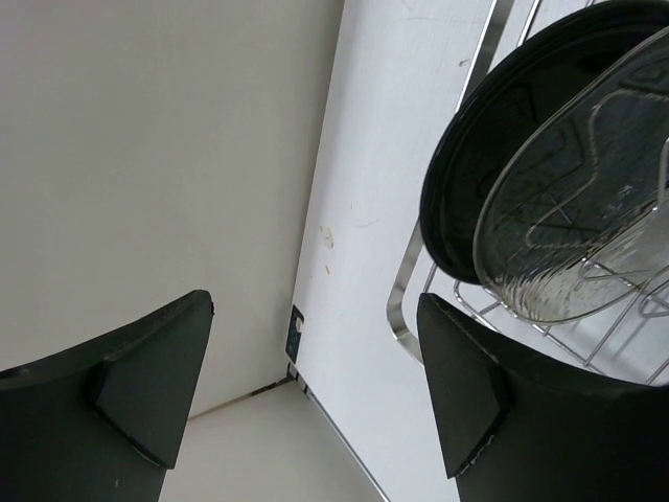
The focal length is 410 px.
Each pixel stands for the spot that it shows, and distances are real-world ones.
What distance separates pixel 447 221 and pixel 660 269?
0.15 meters

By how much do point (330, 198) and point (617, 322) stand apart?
0.33 m

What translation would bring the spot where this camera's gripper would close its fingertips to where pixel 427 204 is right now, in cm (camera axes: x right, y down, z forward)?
(5.2, -4.0, 4.1)

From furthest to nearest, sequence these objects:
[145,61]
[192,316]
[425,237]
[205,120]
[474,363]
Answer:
[205,120] > [145,61] > [425,237] > [192,316] > [474,363]

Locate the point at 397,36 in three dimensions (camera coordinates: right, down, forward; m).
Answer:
(0.064, -0.198, 0.369)

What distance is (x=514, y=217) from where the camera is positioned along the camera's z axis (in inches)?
7.61

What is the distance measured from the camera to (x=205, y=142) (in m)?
0.43

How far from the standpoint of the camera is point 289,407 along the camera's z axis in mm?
724

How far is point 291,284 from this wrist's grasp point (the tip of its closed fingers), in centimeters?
48.1

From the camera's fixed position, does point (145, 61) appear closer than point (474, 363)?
No

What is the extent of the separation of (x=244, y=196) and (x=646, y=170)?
388 millimetres

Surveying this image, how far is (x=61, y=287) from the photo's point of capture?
1.374ft

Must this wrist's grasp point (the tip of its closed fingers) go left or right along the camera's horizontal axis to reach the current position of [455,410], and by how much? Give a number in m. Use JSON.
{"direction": "right", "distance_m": 0.038}

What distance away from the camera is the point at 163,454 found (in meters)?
0.11

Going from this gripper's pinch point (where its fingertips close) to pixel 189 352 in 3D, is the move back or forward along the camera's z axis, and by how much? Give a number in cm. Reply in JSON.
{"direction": "back", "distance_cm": 2.2}

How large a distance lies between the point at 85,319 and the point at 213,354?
201mm

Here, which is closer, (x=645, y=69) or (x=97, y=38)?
(x=645, y=69)

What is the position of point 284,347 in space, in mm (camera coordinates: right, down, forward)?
(-72, 159, 704)

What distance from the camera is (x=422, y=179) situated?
0.38 m

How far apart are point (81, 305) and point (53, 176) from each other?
152mm

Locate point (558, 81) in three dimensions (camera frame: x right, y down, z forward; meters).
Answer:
(0.094, -0.070, 0.164)

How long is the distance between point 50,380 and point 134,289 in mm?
439

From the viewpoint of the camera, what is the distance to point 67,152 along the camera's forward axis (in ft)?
1.17

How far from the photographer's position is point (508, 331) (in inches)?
13.24

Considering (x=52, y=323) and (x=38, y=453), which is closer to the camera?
(x=38, y=453)

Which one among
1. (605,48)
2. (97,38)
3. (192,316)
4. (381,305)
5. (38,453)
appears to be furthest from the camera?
(381,305)

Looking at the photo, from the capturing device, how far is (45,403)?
64mm
